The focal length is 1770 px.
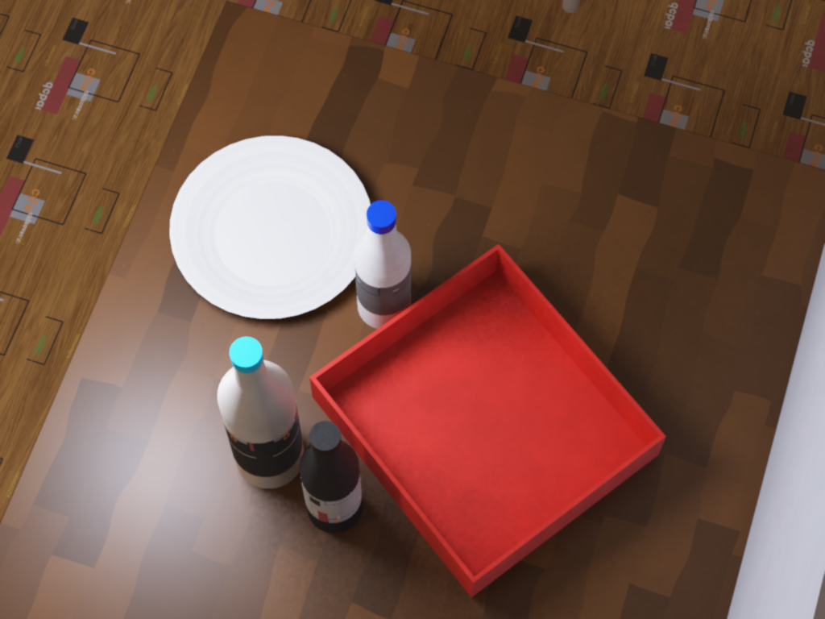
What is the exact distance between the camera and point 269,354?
196.8 cm

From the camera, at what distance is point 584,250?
6.624 ft

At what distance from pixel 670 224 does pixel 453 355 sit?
299 mm

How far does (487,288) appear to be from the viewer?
1.997 metres

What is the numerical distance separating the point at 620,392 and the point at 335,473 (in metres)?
0.342

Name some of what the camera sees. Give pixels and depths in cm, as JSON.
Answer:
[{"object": "bottle", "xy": [260, 417], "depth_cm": 172.3}]

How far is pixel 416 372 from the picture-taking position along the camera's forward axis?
195.6 cm

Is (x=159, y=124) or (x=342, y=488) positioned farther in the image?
(x=159, y=124)

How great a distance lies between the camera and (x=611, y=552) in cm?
187.9

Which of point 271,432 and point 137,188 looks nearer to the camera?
point 271,432

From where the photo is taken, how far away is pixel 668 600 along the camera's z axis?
1.859m

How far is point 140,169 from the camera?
2819 mm

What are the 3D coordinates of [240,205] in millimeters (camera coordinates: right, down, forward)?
(-198, -119, 2036)

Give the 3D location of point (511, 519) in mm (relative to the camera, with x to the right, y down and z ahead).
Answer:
(106, 224, 1890)

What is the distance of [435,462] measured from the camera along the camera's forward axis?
6.284 ft

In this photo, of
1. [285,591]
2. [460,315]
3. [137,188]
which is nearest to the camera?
[285,591]

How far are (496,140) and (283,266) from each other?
0.967 ft

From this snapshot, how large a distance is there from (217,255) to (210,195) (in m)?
0.075
